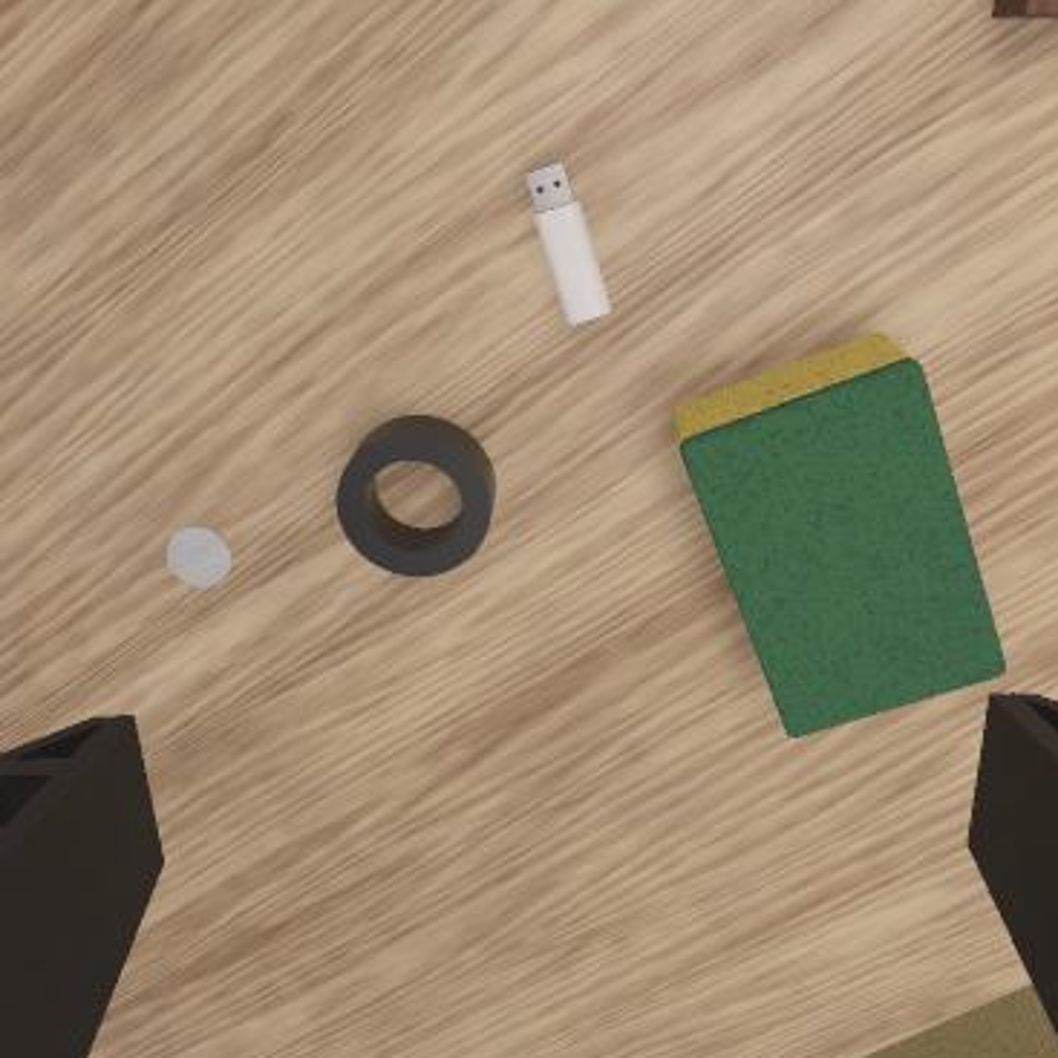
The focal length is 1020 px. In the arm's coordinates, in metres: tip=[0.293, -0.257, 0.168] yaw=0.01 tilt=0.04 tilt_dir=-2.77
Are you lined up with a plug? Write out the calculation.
Plug: at (566, 243)
Going straight down, the gripper lands at: (577, 306)
Offset right in the image ≈ -0.004 m
Offset up in the image ≈ 0.019 m
Image right, in the arm's axes = (cos(yaw), sin(yaw)) = (cos(0.01), sin(0.01)) = (1.000, 0.010)
Image up, in the arm's axes = (-sin(yaw), cos(yaw)) = (-0.010, 1.000)
Move = offset right × image right + offset up × image up = -0.004 × (1.000, 0.010) + 0.019 × (-0.010, 1.000) = (-0.004, 0.019) m
New position = tip + move = (0.293, -0.257) + (-0.004, 0.019) = (0.289, -0.238) m
Length of the move = √((-0.004)² + 0.019²) = 0.019 m
Lined up (within 0.02 m)? 0.019 < 0.02, so yes
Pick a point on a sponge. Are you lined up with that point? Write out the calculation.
Sponge: at (843, 534)
Going straight down, the gripper lands at: (577, 306)
Offset right in the image ≈ 0.078 m
Offset up in the image ≈ -0.064 m
Image right, in the arm's axes = (cos(yaw), sin(yaw)) = (cos(0.01), sin(0.01)) = (1.000, 0.010)
Image up, in the arm's axes = (-sin(yaw), cos(yaw)) = (-0.010, 1.000)
Move = offset right × image right + offset up × image up = 0.078 × (1.000, 0.010) + (-0.064) × (-0.010, 1.000) = (0.079, -0.063) m
New position = tip + move = (0.293, -0.257) + (0.079, -0.063) = (0.372, -0.320) m
Length of the move = √(0.079² + (-0.063)²) = 0.101 m
Lined up (within 0.02 m)? 0.101 ≥ 0.02, so no
